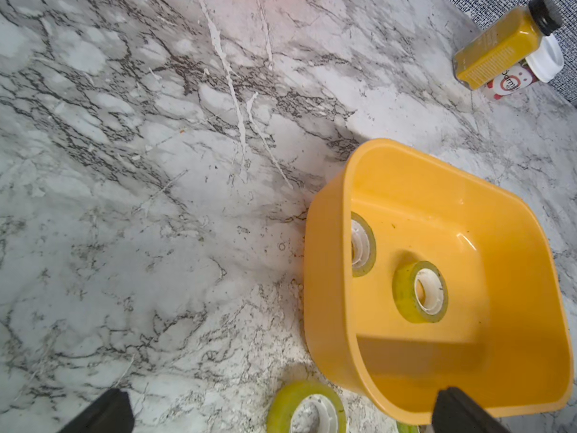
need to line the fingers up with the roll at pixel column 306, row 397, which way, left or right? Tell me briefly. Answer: Should be right.
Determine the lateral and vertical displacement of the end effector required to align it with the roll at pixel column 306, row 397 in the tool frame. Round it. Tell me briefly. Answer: It's 2 cm to the right and 9 cm down.
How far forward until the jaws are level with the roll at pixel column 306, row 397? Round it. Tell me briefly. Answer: I'd say 6 cm.
